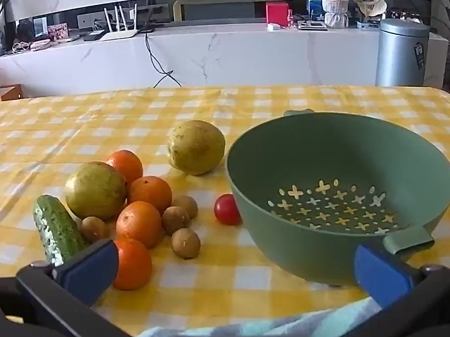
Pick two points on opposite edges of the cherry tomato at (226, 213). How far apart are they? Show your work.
Real size ≈ 3.0 cm
Edges: (220, 196), (231, 225)
Apparent size = √((231 − 220)² + (225 − 196)²) = 31 px
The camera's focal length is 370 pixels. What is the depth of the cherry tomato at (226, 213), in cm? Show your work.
Distance = focal length × real size / apparent size = 370 × 3.0 / 31 = 35.8 cm
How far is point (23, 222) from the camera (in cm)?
35.9
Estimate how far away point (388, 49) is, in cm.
154.8
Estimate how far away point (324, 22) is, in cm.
182.1
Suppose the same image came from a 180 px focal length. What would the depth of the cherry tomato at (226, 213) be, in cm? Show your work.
Distance = focal length × real size / apparent size = 180 × 3.0 / 31 = 17.4 cm
